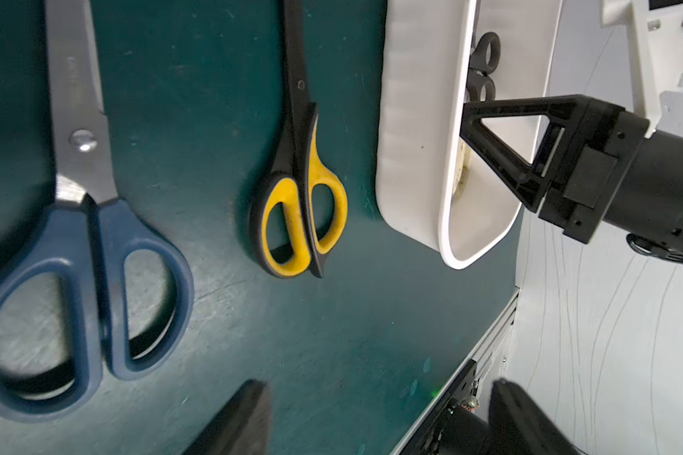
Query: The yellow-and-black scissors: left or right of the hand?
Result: Left
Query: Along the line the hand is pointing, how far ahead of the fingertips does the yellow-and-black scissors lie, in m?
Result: 0.112 m
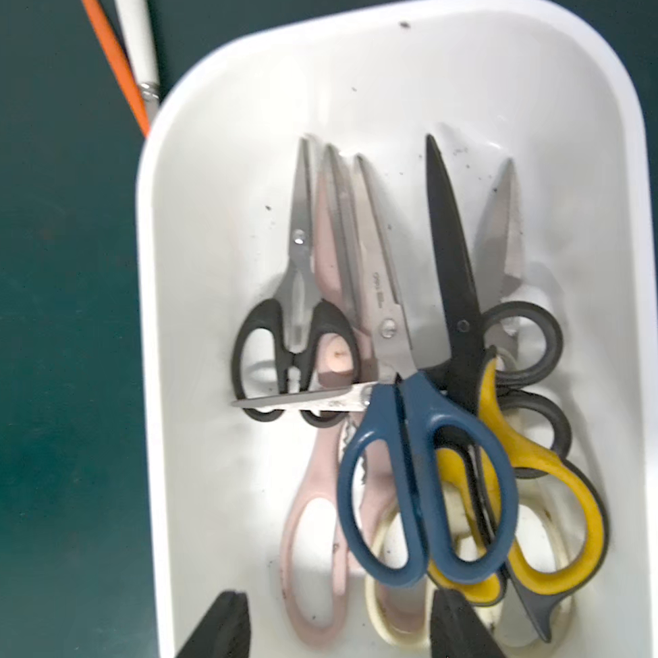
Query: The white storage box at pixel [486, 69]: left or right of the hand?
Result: Right
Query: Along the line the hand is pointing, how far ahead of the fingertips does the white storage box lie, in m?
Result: 0.140 m
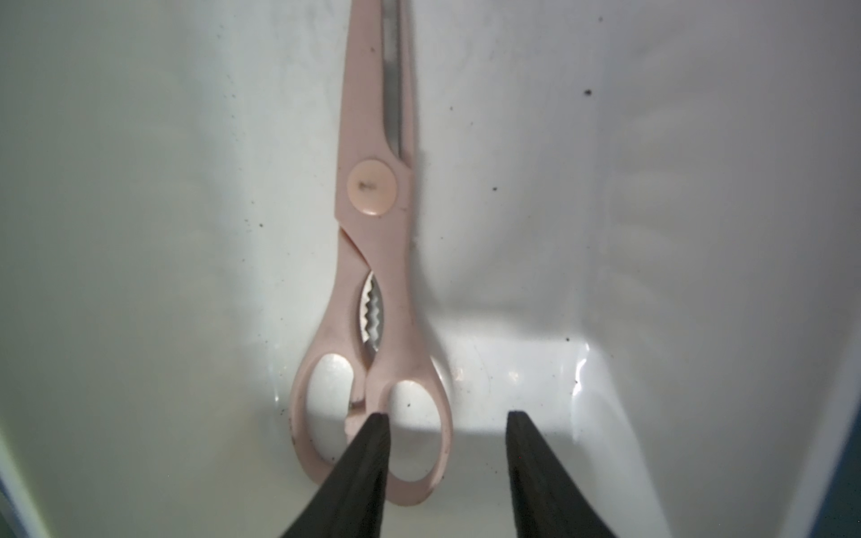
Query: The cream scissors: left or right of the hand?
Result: Left
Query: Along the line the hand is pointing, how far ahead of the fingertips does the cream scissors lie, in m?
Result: 0.040 m
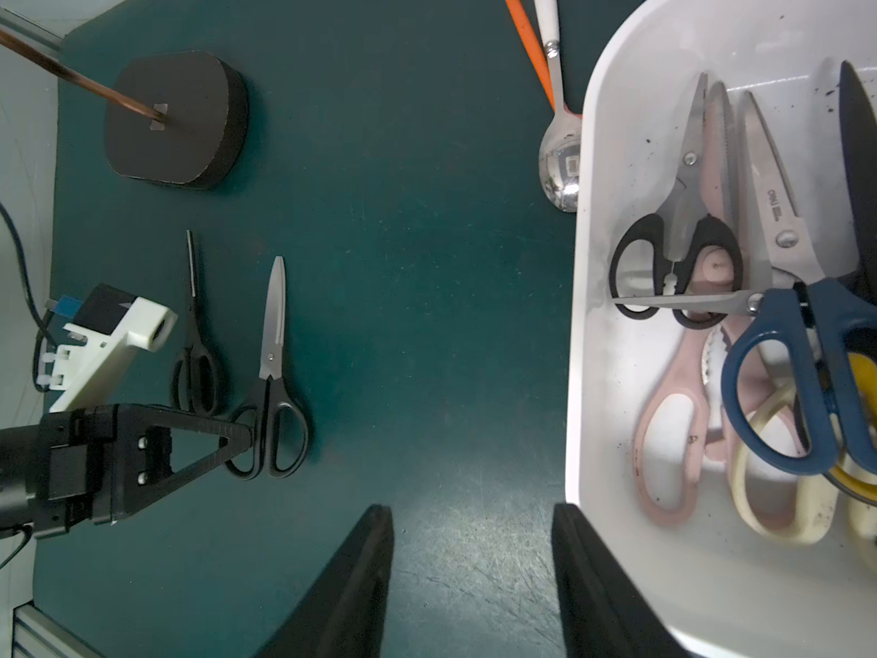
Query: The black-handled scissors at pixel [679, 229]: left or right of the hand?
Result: Right
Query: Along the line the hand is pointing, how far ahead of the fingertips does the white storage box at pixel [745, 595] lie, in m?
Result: 0.033 m
